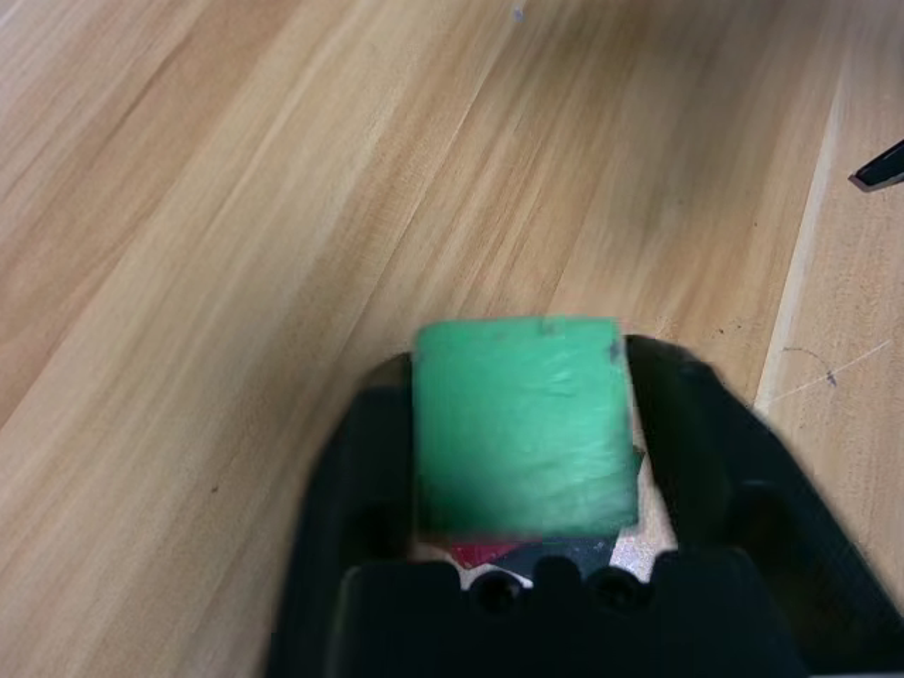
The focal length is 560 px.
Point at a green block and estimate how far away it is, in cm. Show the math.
Location: (526, 451)
Edge pixels: (522, 318), (531, 536)
Span in pixels = √((531 − 522)² + (536 − 318)²) = 218 px
True span ≈ 3.9 cm
Distance = focal length × true span ÷ span in pixels = 560 × 3.9 ÷ 218 = 10.0 cm
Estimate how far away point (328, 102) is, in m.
0.207
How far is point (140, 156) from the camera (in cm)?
19.1
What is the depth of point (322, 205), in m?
0.195
